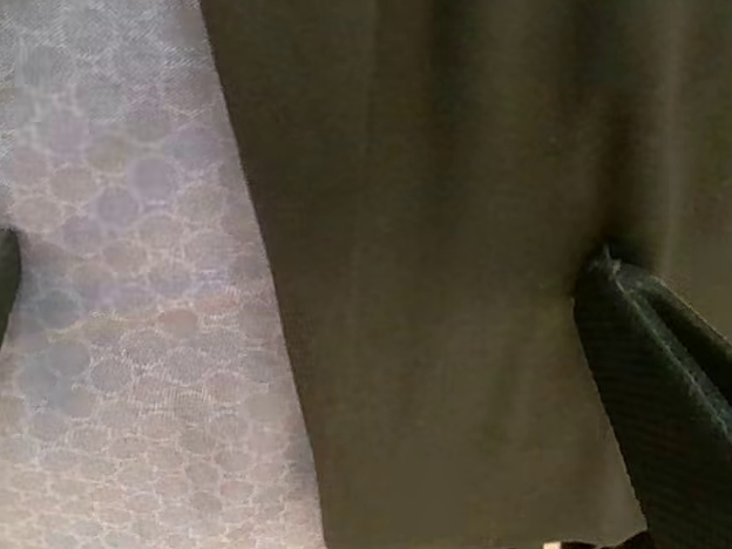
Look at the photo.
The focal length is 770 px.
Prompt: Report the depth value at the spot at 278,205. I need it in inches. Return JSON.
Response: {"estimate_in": 4.9}

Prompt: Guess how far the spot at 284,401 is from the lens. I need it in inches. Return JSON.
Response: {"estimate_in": 5.7}

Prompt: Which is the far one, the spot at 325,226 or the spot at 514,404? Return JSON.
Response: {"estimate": "spot at 514,404"}

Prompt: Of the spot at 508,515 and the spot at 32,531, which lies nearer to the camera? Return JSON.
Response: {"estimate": "spot at 32,531"}

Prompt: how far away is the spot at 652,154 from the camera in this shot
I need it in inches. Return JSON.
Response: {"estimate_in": 5.3}

